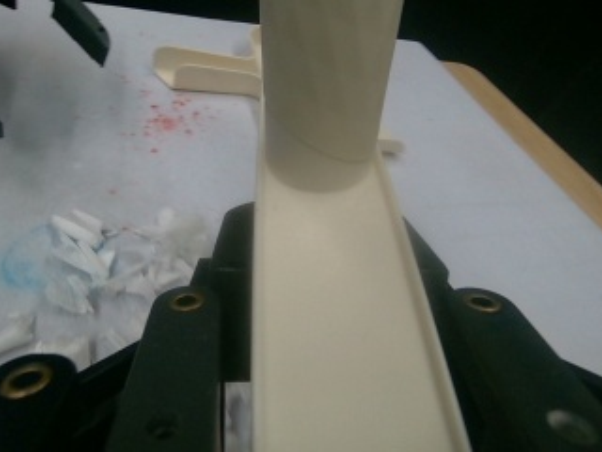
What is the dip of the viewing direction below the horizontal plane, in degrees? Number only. 45
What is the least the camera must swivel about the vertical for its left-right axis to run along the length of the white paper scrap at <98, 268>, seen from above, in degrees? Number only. 53
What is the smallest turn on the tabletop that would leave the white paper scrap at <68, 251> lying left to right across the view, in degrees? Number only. 32
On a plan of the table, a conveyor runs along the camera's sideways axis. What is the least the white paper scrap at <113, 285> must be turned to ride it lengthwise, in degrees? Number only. 57
